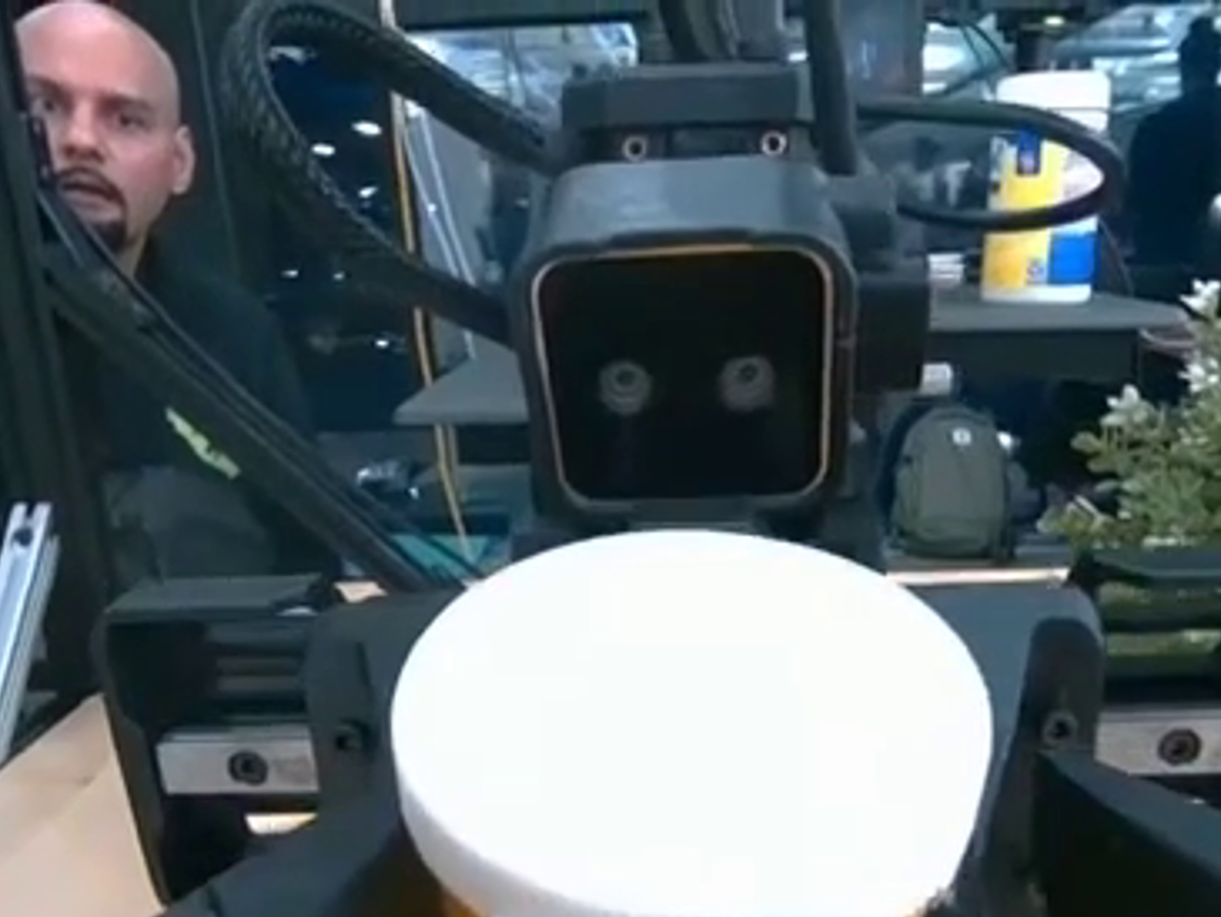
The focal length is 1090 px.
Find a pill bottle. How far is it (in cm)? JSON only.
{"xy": [694, 714], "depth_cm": 7.9}
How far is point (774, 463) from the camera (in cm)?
16.8
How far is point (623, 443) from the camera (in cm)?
16.7
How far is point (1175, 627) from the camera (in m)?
0.158
